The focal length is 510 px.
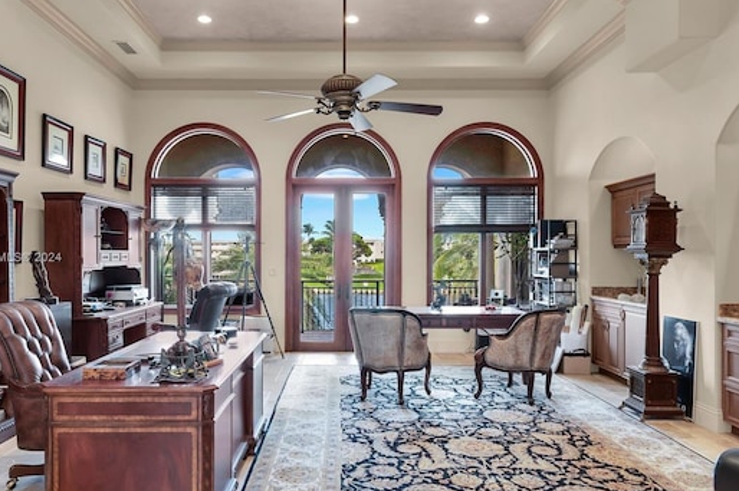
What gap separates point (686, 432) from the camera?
4328 millimetres

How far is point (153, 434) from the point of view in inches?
92.9

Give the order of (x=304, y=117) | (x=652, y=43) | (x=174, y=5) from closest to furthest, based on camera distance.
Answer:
(x=652, y=43) < (x=174, y=5) < (x=304, y=117)

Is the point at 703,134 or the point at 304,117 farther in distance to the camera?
the point at 304,117

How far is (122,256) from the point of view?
231 inches

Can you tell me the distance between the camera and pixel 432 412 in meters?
4.68

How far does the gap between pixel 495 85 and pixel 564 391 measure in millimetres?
4386

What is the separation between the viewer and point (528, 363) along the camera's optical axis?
504cm

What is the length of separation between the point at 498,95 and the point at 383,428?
532 cm

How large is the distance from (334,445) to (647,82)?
460cm

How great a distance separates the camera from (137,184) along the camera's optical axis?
7315 mm

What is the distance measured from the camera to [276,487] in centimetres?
312

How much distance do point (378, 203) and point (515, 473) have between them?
4.85 meters

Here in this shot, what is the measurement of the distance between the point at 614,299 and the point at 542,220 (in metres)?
1.52

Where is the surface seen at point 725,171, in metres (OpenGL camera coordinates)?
(2.90, 0.60, -4.42)

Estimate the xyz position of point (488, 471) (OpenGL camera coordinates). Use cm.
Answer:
(78, -150, -343)

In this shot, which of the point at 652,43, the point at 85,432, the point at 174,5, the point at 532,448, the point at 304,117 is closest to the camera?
the point at 85,432

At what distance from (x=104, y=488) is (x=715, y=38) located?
536cm

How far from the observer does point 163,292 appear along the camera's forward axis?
24.7ft

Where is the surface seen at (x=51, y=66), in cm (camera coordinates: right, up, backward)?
(-330, 185, -517)

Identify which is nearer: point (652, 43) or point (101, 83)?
point (652, 43)

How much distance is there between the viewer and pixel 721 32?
4.38 m
